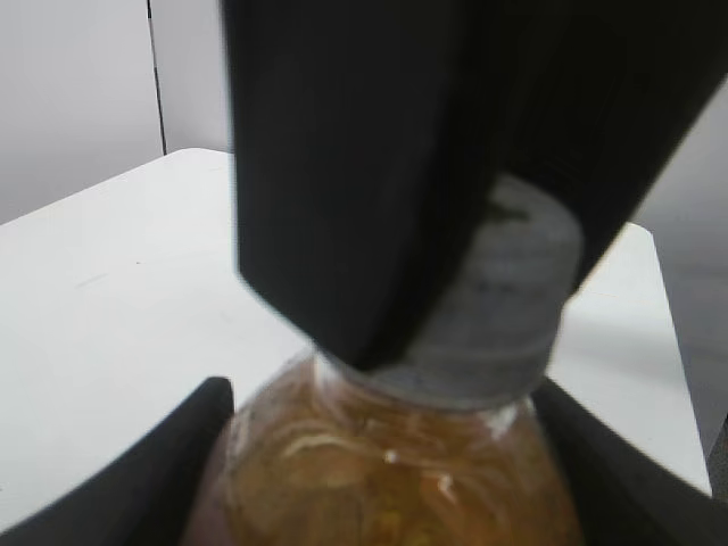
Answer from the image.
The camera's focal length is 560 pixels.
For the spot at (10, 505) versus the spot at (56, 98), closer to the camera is the spot at (10, 505).
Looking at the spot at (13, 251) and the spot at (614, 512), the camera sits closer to the spot at (614, 512).
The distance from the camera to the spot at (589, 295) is 44.8 cm.
